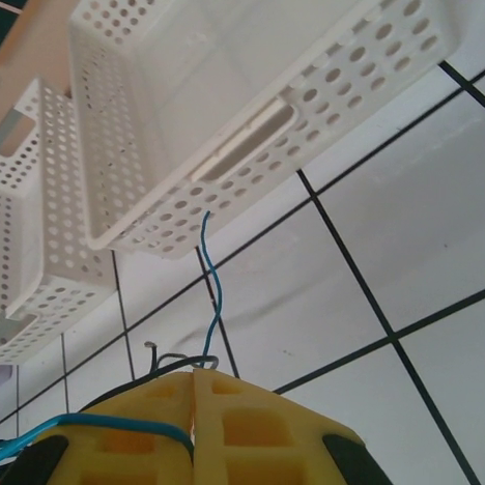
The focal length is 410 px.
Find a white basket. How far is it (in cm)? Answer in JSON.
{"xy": [27, 226], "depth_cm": 57.8}
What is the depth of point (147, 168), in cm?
39.3
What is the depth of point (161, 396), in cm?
7.8
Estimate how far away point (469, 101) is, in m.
0.21
